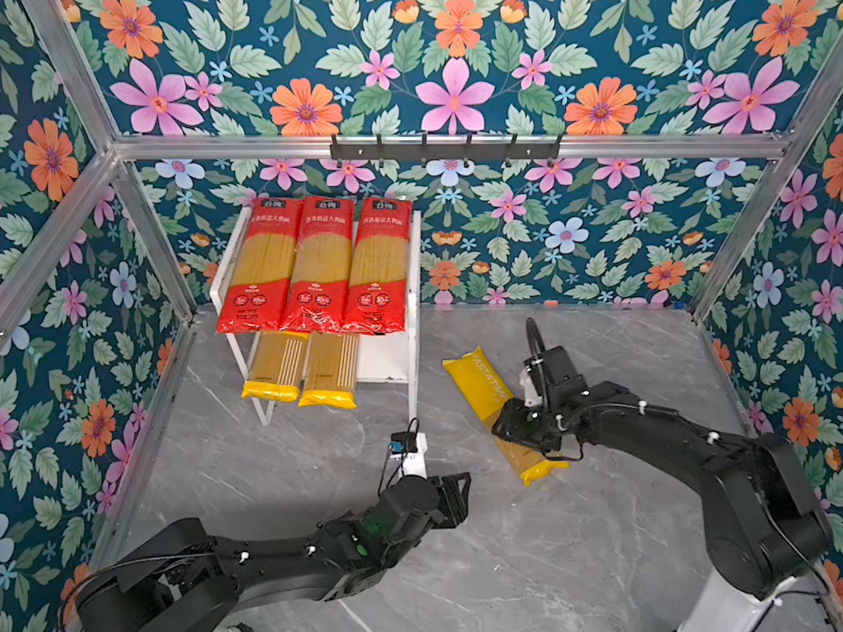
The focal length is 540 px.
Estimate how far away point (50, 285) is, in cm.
84.1
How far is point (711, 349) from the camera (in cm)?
121.4
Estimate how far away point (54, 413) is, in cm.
84.4
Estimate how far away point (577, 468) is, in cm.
97.7
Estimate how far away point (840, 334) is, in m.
0.868
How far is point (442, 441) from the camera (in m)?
1.021
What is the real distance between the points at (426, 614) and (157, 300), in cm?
85.3
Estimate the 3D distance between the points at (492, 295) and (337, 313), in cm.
59.1
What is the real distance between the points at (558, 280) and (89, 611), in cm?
104.0
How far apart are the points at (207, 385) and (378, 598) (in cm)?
55.7
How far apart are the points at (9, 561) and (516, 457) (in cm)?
79.1
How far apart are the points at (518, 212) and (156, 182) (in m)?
0.705
